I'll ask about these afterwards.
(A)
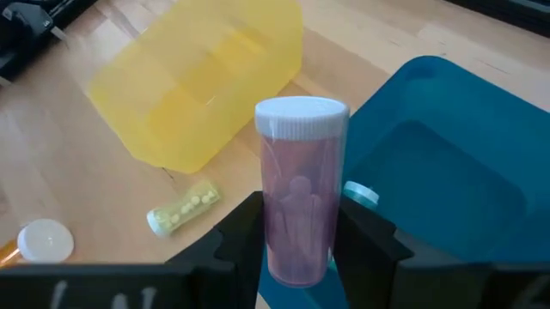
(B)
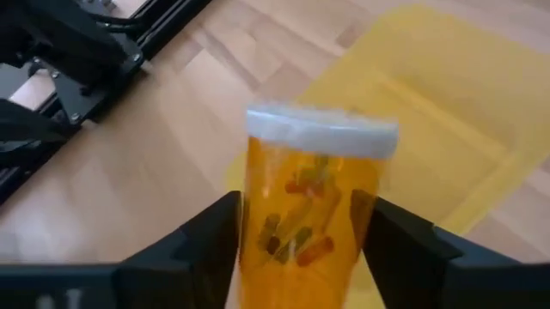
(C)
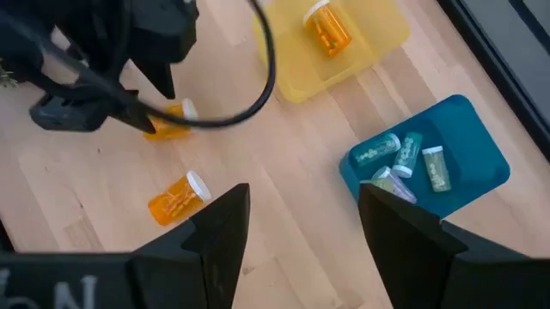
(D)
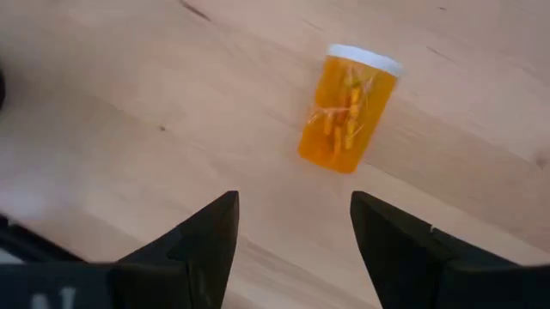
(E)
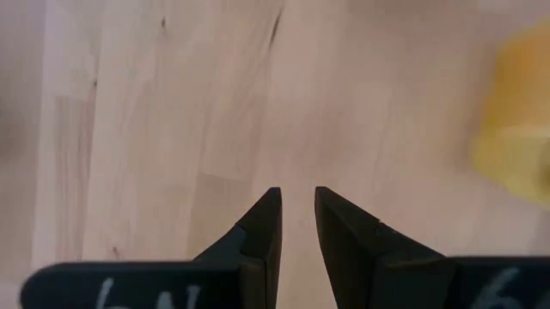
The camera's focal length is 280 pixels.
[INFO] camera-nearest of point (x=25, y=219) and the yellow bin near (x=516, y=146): The yellow bin near (x=516, y=146).
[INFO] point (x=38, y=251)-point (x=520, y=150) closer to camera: Point (x=520, y=150).
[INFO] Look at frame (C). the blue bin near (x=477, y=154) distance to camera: 0.384 meters.
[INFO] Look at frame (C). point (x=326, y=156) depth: 0.403 meters.
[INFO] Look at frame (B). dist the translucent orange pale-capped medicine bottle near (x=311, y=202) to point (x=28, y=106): 0.562 meters.
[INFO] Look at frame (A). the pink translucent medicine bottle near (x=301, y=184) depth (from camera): 0.082 meters.
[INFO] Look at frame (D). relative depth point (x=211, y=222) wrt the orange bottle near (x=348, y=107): -0.081 meters.
